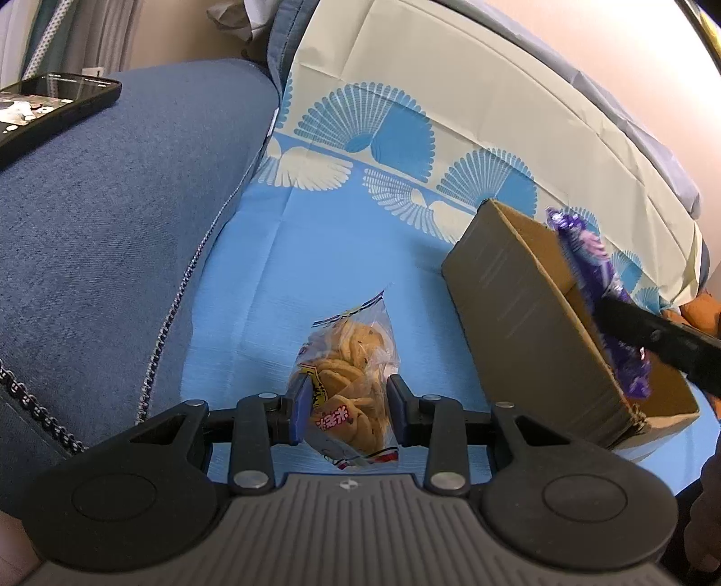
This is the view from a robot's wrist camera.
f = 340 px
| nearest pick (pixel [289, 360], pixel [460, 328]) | pixel [289, 360] |
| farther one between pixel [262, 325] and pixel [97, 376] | pixel [262, 325] |
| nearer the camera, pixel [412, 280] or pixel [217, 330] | pixel [217, 330] |
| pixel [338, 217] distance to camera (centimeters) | 49.0 |
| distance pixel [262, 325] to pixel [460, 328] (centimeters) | 24.5 |
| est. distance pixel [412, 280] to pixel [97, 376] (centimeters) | 38.4 |
